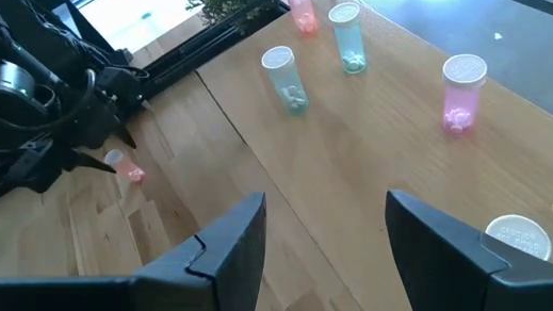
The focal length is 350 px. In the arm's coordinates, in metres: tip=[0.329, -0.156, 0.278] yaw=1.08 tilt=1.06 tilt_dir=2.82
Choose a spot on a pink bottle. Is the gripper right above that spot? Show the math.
Pink bottle: at (464, 66)
Spot straight below the gripper: (380, 308)
Error right in the picture ≈ 0.079 m
Error up in the picture ≈ 0.126 m
Picture right, in the arm's axes = (cos(yaw), sin(yaw)) = (cos(1.08), sin(1.08)) = (0.471, 0.882)
Picture up, in the arm's axes = (-sin(yaw), cos(yaw)) = (-0.882, 0.471)
Move = error right · picture right + error up · picture up = 0.079 · (0.471, 0.882) + 0.126 · (-0.882, 0.471) = (-0.074, 0.129) m
Target = tip + move = (0.329, -0.156) + (-0.074, 0.129) = (0.255, -0.027) m
Distance to move = √((-0.074)² + 0.129²) = 0.149 m
Lined up (within 0.02 m)? 0.149 ≥ 0.02, so no
